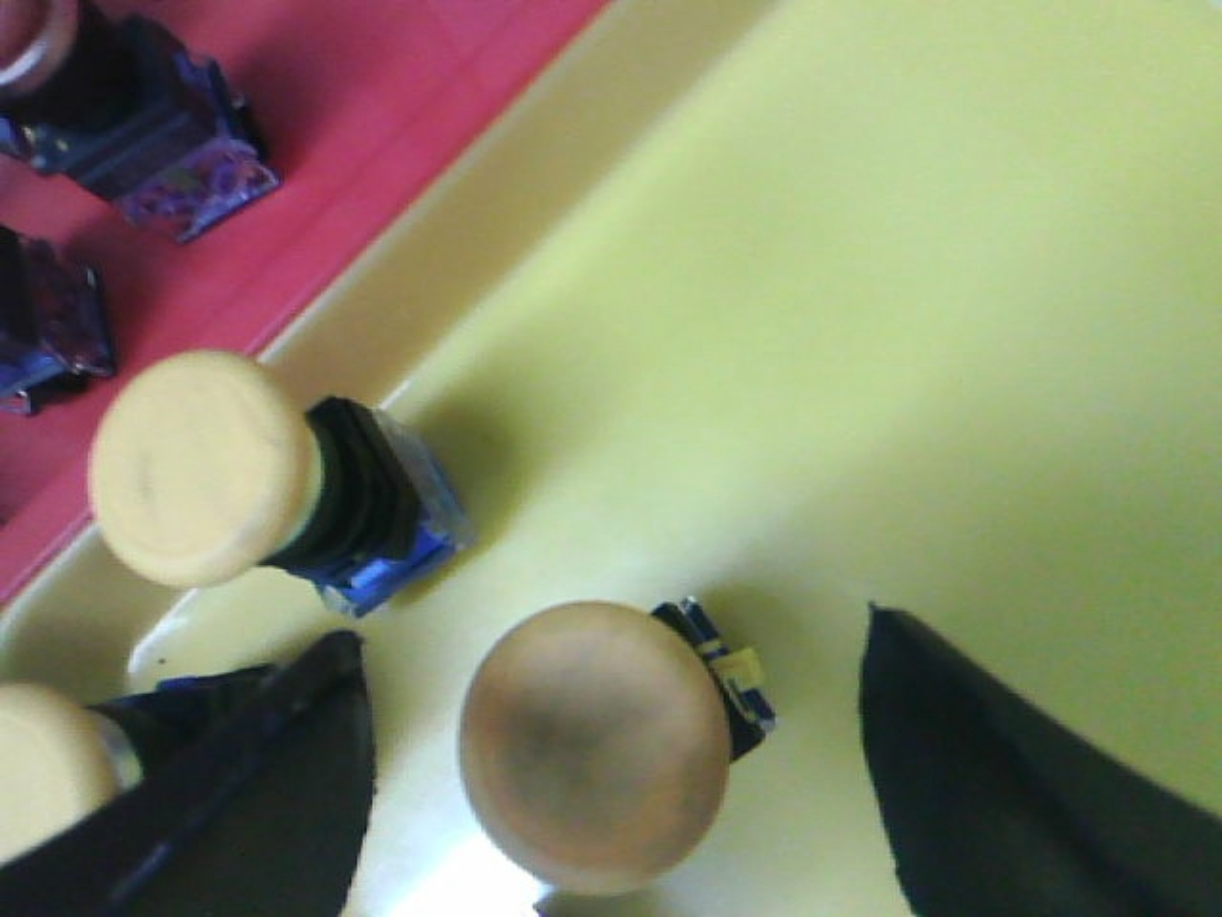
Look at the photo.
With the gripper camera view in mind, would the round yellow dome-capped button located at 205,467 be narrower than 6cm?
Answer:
Yes
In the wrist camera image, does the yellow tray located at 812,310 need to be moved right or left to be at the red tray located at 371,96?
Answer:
Left
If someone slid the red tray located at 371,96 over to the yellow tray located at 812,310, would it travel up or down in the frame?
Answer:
Down
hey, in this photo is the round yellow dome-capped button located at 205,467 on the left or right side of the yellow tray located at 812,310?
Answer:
Left
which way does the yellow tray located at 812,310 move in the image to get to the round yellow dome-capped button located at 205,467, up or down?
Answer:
Down
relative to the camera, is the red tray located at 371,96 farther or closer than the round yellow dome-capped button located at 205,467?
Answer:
Farther
